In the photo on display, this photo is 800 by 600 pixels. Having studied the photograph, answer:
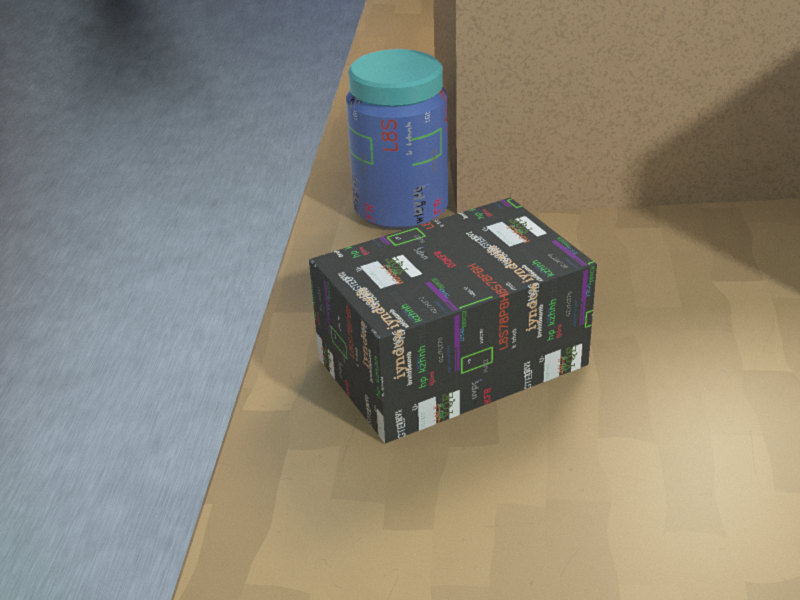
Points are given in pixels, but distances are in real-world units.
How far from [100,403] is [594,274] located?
121.4 cm

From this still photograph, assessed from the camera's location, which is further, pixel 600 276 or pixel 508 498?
pixel 600 276

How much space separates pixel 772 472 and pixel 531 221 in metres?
0.175

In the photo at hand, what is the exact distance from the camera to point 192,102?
2496mm

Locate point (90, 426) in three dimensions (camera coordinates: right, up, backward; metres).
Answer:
(-0.456, -0.186, -1.561)

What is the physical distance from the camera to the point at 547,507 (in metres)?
0.485

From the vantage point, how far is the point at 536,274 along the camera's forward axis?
1.719ft

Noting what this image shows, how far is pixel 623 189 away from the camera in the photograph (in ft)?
2.288

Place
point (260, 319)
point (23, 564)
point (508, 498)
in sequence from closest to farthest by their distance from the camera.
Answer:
point (508, 498), point (23, 564), point (260, 319)

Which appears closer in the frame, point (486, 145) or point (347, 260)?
point (347, 260)

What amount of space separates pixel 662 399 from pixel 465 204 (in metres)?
0.214

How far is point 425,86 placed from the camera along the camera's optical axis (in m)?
0.637

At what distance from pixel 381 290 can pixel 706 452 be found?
17.5 centimetres

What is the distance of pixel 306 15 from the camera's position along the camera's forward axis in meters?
2.950

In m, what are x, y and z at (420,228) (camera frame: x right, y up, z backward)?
(0.011, 0.038, -0.564)

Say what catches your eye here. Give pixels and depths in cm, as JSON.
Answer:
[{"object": "jar", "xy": [398, 138], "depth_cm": 64.7}]

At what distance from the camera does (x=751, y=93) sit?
0.661 meters

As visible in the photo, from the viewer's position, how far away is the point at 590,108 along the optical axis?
2.177 feet
